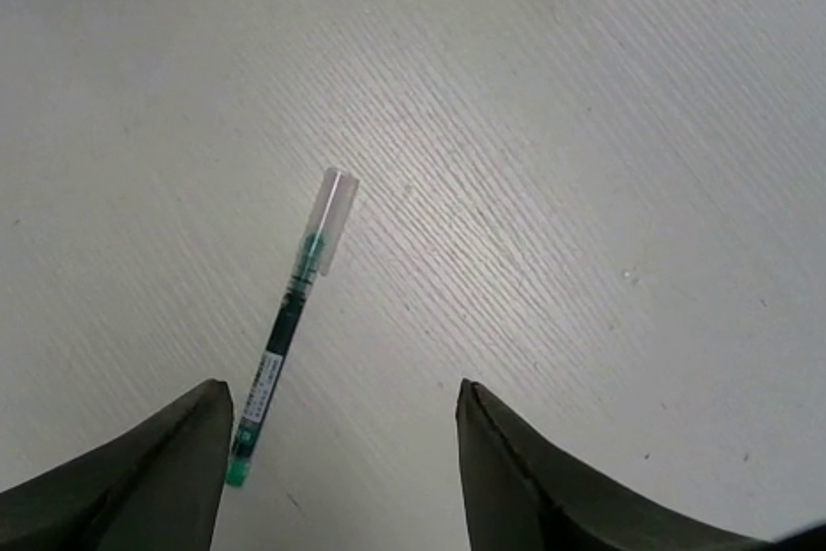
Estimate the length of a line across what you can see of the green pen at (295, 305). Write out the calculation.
Actual size: about 14.3 cm
Edges: (231, 485), (344, 173)
Size in pixels = sqrt((344 - 231)^2 + (485 - 173)^2) = 332 px
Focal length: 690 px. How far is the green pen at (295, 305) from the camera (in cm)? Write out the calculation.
Depth = focal length * actual size / size in pixels = 690 * 14.3 / 332 = 29.7 cm
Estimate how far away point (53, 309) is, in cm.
30.1
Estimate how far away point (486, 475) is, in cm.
11.7
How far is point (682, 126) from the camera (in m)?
0.31
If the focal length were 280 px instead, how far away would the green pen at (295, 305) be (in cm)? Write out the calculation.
Depth = focal length * actual size / size in pixels = 280 * 14.3 / 332 = 12.1 cm
